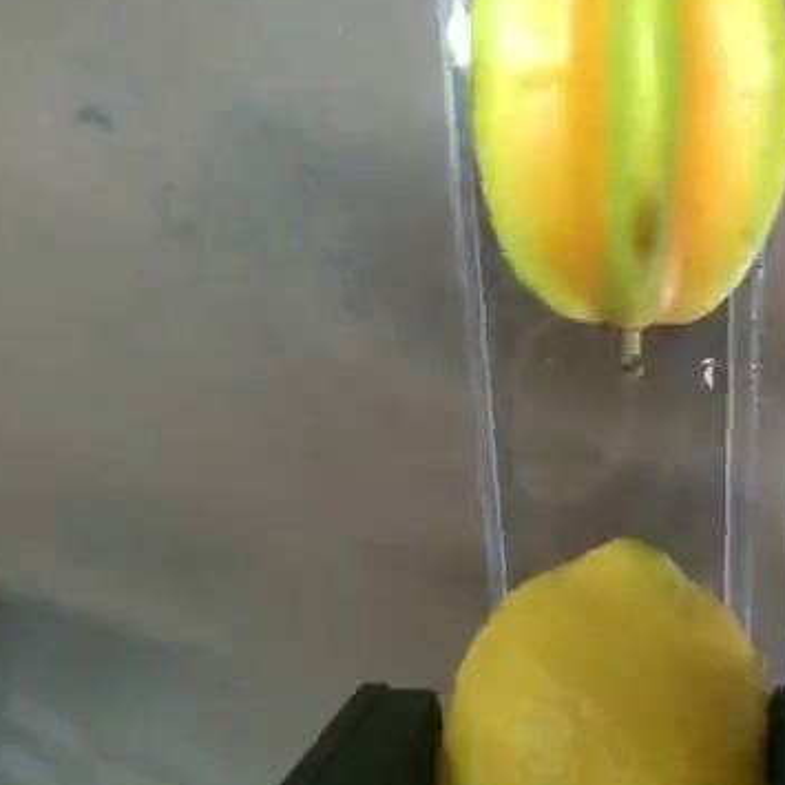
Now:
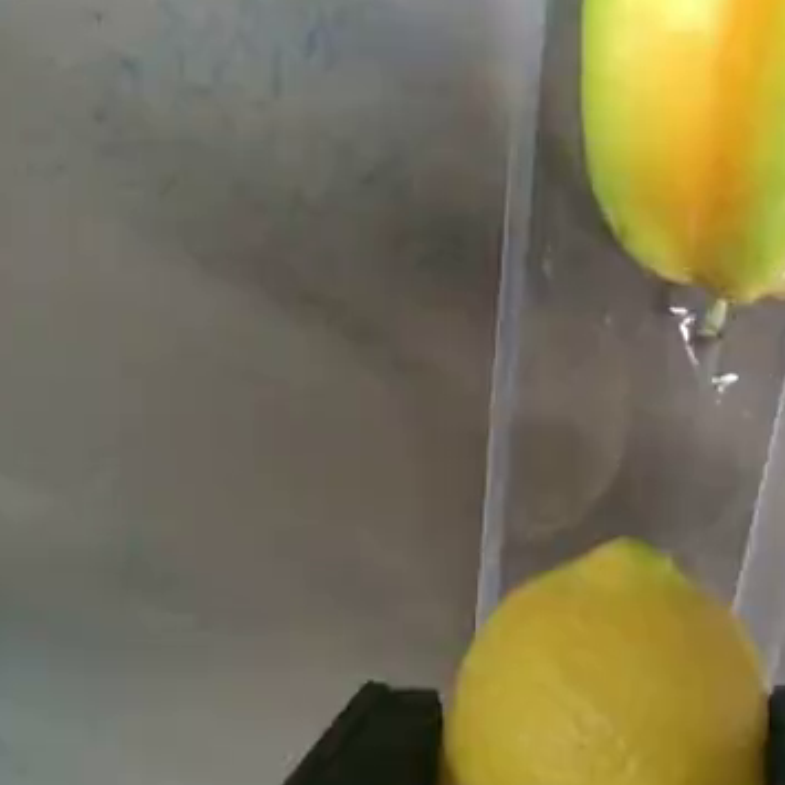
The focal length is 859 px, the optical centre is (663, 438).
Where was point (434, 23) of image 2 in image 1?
[392, 150]
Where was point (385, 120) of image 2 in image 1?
[365, 227]
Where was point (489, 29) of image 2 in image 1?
[434, 148]
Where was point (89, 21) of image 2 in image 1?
[148, 189]
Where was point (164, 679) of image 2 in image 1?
[251, 691]
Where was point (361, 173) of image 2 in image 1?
[353, 270]
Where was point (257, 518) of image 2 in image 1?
[308, 550]
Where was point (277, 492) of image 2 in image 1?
[320, 527]
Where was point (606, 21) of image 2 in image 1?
[490, 137]
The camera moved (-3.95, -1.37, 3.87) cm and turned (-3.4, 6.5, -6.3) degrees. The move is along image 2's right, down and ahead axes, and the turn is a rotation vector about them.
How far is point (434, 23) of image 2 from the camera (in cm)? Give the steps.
In image 1: (392, 150)
Lens distortion: small
Without the rotation = (392, 150) rotated by (3.4, -6.5, 6.3) degrees = (312, 43)
Disparity in x = 312 - 434 = -122 px
Pixels from centre = 312 - 663 = -351 px
Depth = (focal length * move right - pixels from centre * move ahead) / disparity = (859 * (-3.95) - (-351) * 3.87) / (-122) = (-3393.05 - (-1358.37)) / (-122) = -2034.68 / (-122) = 16.7 cm
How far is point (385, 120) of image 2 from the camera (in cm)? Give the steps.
In image 1: (365, 227)
Lens distortion: small
Without the rotation = (365, 227) rotated by (3.4, -6.5, 6.3) degrees = (274, 122)
Disparity in x = 274 - 385 = -111 px
Pixels from centre = 274 - 663 = -389 px
Depth = (focal length * move right - pixels from centre * move ahead) / disparity = (859 * (-3.95) - (-389) * 3.87) / (-111) = (-3393.05 - (-1505.43)) / (-111) = -1887.62 / (-111) = 17.0 cm
